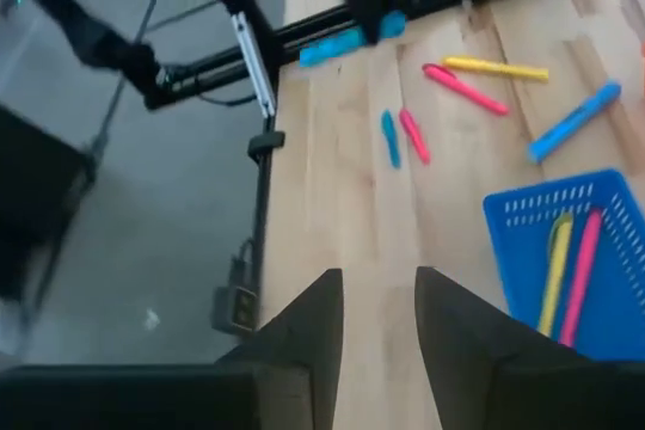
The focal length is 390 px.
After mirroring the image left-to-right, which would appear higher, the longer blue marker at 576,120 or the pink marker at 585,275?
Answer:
The longer blue marker.
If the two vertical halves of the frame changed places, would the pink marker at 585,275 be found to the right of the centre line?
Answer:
No.
